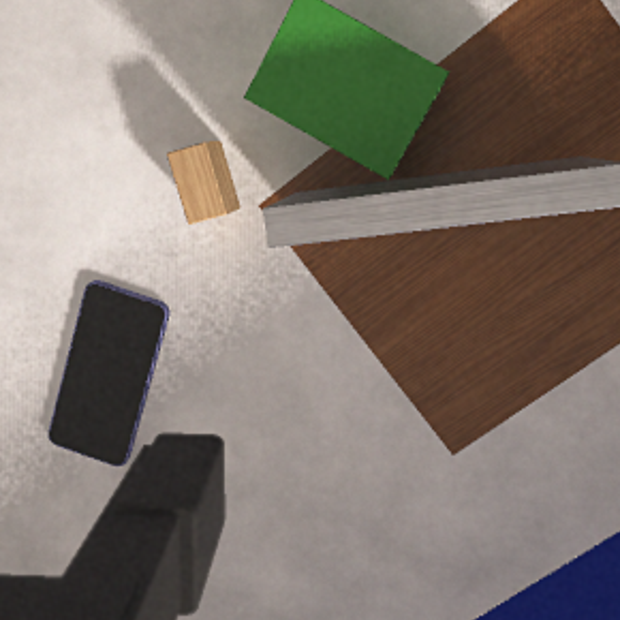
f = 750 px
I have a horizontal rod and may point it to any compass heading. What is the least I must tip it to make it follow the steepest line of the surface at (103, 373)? 0 degrees.
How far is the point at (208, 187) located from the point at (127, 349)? 15.9 centimetres.
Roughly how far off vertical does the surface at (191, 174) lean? 90 degrees.
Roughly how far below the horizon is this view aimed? 74 degrees.
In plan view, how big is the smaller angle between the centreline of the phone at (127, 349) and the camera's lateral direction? 73 degrees.
